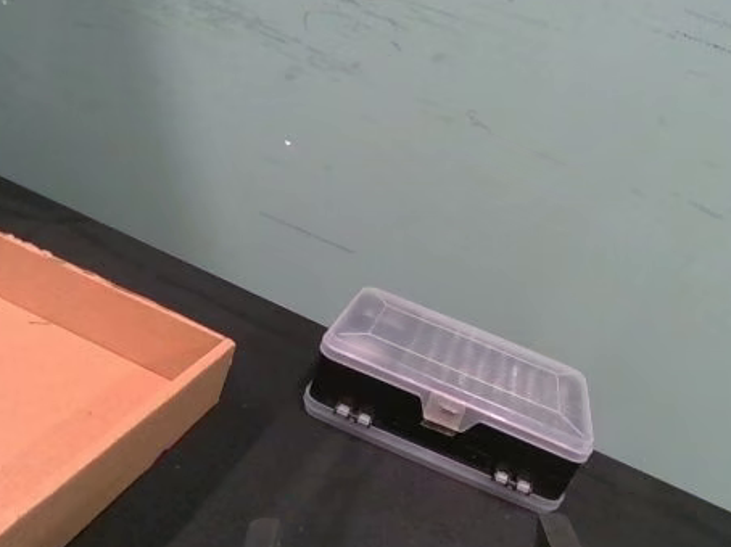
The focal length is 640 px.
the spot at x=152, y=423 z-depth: 10.2 inches
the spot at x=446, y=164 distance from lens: 26.0 inches
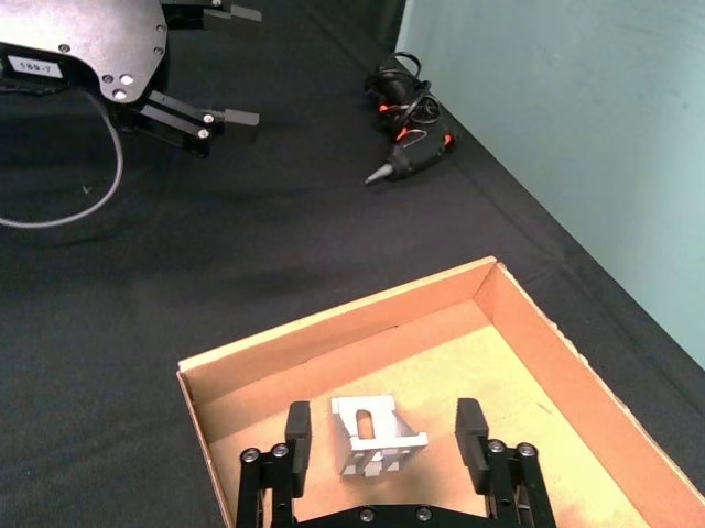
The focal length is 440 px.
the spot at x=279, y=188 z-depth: 13.5 inches
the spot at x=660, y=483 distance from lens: 8.7 inches
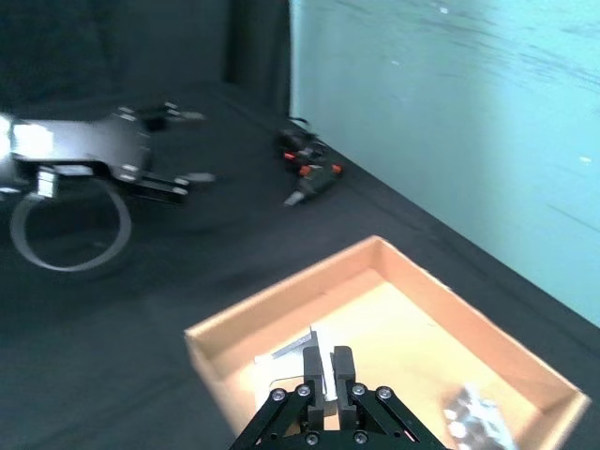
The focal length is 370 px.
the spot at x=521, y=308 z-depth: 14.2 inches
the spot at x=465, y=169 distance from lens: 28.0 inches
